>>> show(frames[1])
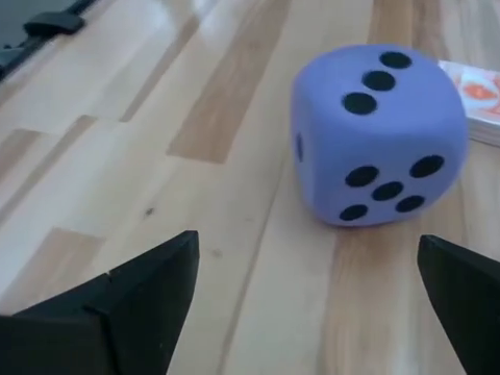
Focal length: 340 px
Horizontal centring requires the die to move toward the left.
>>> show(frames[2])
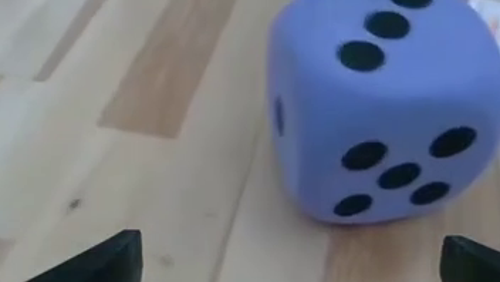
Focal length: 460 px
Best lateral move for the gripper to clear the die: left.
